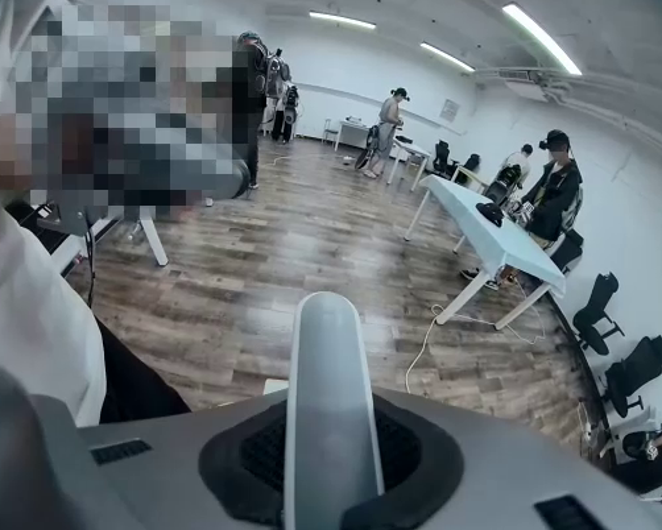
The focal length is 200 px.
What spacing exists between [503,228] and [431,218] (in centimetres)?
183.1

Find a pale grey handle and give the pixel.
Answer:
(329, 386)

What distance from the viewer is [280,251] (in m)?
1.617

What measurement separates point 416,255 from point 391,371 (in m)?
1.326

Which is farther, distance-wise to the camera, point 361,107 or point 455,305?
point 361,107

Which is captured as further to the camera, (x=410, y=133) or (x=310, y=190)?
(x=410, y=133)

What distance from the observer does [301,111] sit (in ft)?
15.243

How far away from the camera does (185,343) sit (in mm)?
918

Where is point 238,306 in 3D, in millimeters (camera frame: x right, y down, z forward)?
(-584, 251, 1168)

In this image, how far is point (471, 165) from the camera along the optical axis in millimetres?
4080

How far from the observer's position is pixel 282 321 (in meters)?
1.161

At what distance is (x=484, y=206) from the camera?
1.194 meters

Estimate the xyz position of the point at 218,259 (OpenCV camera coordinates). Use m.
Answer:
(-0.860, -0.058, 1.420)

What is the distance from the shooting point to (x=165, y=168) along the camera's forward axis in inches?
3.21

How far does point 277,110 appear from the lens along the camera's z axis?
14.217 feet

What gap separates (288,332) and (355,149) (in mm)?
5648

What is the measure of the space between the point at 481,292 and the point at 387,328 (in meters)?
1.373
